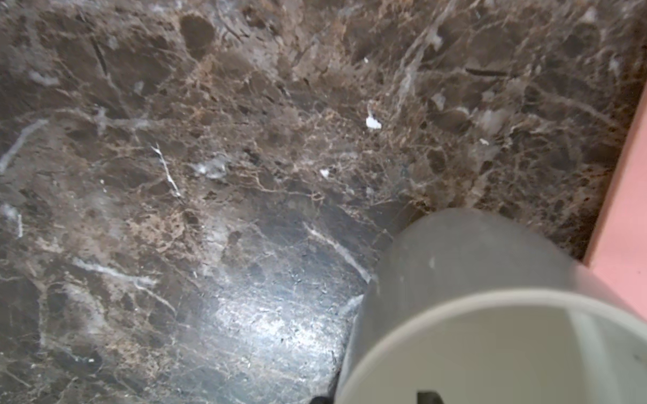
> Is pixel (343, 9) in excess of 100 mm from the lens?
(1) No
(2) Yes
(2)
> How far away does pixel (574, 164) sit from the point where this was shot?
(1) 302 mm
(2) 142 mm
(2)
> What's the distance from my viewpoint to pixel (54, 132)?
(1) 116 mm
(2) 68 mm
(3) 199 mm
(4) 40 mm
(3)
